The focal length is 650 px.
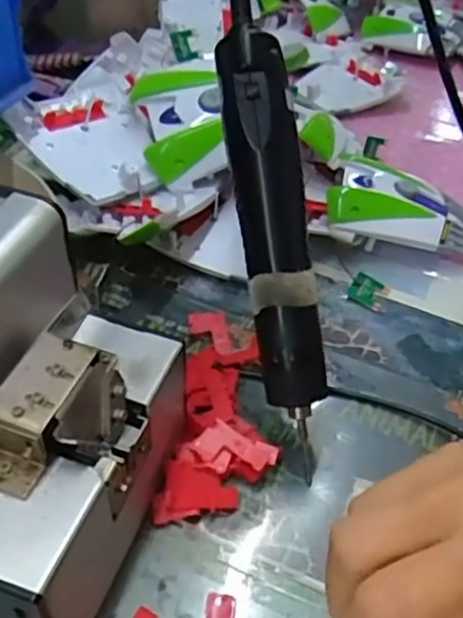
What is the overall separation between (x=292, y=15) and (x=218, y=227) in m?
0.369

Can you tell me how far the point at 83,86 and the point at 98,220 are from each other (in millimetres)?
119

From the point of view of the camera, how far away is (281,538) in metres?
0.336

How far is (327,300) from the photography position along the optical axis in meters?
0.447

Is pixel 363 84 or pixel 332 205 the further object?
pixel 363 84

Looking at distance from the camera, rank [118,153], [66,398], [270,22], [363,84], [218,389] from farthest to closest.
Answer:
[270,22] → [363,84] → [118,153] → [218,389] → [66,398]

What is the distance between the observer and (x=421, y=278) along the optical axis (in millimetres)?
468

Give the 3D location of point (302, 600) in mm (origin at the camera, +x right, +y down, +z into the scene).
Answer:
(34, 135, 316)

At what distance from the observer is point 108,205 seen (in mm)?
445

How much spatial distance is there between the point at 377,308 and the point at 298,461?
0.438 feet

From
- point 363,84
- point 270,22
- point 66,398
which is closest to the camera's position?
point 66,398

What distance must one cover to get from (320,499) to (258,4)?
550 mm

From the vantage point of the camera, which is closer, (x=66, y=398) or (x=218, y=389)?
(x=66, y=398)

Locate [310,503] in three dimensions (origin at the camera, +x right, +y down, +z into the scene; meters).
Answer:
(0.042, 0.101, 0.349)

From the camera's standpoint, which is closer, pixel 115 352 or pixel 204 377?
pixel 115 352

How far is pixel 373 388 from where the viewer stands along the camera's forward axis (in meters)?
0.399

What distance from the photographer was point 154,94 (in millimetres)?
463

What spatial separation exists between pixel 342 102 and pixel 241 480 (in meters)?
0.405

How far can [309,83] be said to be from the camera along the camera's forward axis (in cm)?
61.4

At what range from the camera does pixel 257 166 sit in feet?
1.085

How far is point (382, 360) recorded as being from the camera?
1.366ft

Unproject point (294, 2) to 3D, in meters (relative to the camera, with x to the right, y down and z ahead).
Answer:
(0.071, -0.347, 0.706)

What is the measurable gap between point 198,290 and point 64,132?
0.476ft
